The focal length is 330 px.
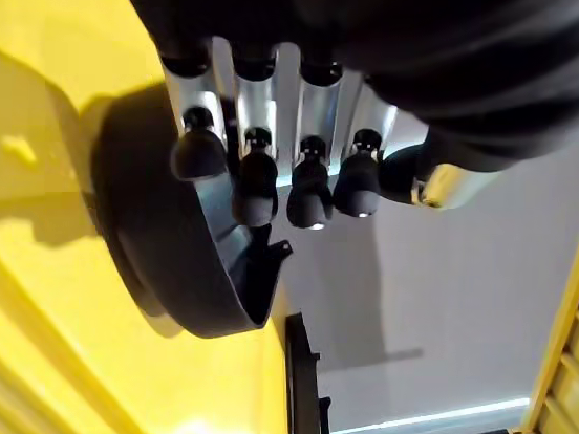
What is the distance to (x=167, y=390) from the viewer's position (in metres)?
0.188

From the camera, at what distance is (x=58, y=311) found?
0.132 m

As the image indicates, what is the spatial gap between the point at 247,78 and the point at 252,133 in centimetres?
1.9

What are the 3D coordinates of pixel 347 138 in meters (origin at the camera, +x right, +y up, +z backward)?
(0.021, 0.028, -0.120)

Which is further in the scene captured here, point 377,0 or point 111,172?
point 111,172

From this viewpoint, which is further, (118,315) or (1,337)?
(118,315)

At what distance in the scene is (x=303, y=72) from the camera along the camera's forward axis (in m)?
0.103

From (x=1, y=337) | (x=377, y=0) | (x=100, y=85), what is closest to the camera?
(x=377, y=0)

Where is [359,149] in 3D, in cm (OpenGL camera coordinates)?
(2.5, 2.4, -11.8)

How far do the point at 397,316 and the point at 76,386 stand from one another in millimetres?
1015

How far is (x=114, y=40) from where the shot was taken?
24.0cm

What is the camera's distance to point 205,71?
0.098 meters

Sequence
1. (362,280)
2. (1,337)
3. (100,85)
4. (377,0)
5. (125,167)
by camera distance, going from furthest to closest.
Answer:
(362,280), (100,85), (125,167), (1,337), (377,0)

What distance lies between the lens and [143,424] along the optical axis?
16.1cm

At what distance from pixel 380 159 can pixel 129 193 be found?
115 mm

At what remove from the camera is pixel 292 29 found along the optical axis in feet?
0.213

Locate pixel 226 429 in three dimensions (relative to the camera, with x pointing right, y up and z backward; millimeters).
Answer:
(-51, -170, -250)

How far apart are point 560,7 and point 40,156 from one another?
17.7 cm

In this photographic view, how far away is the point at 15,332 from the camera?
0.116 meters

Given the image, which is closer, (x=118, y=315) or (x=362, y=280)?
(x=118, y=315)

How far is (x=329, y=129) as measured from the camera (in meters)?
0.116

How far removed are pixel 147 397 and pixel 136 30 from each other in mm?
275

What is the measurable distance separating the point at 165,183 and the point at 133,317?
0.078m
